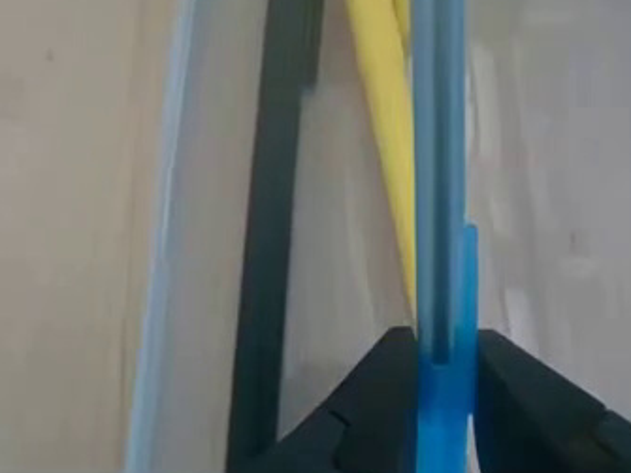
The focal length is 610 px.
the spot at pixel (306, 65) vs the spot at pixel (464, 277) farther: spot at pixel (306, 65)
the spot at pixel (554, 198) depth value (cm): 14
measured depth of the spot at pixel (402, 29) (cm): 15
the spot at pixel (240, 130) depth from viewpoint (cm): 15
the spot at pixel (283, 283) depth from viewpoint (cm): 14
